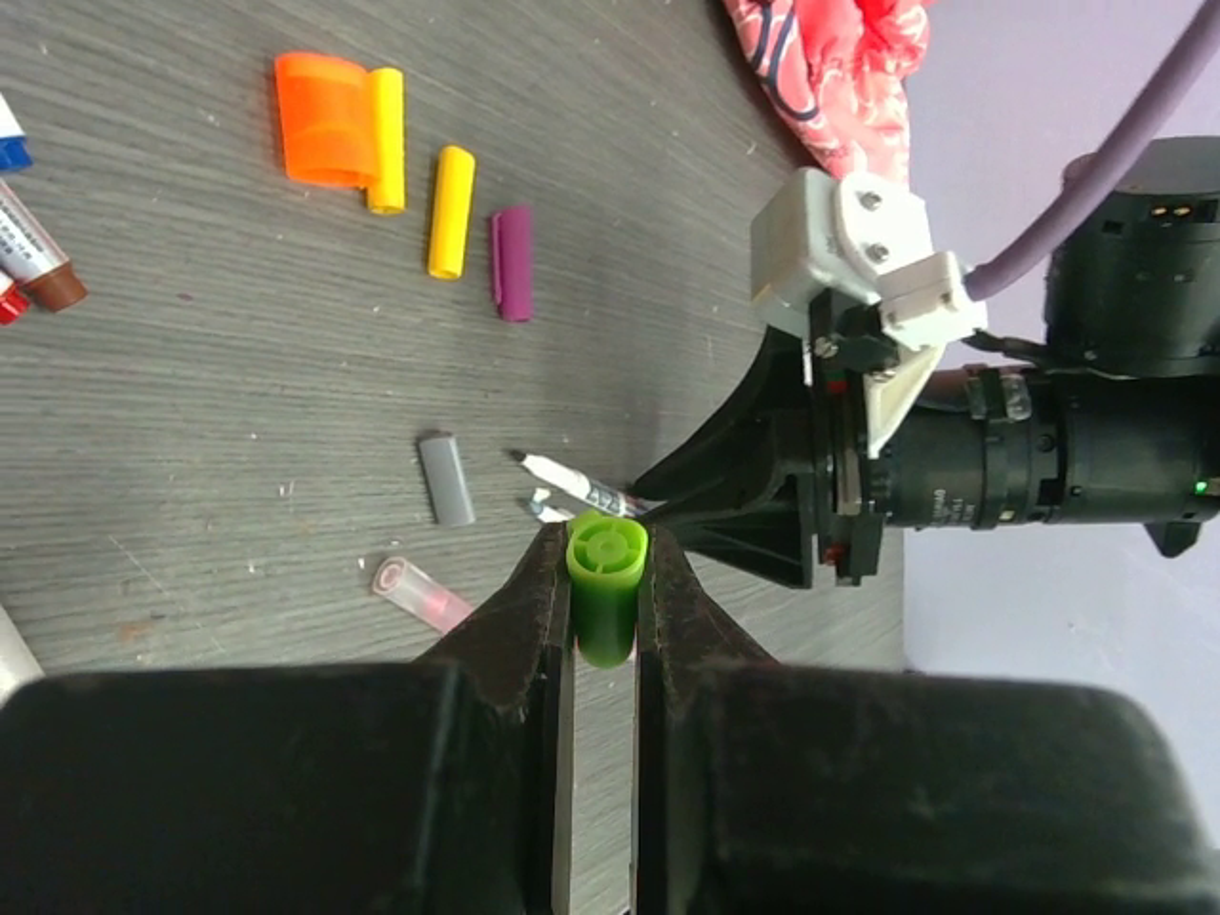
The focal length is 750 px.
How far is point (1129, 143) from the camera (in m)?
0.147
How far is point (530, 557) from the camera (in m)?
0.124
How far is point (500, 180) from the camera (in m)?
0.275
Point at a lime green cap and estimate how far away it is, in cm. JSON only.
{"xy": [607, 548], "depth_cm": 11.7}
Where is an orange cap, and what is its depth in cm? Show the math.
Pixel: (325, 90)
Endpoints: (281, 122), (370, 115)
Size in the image = √((370 - 281)² + (122 - 115)²) = 89 px
Real size ≈ 2.5 cm
Distance = focal length × real size / size in the image = 750 × 2.5 / 89 = 21.1 cm
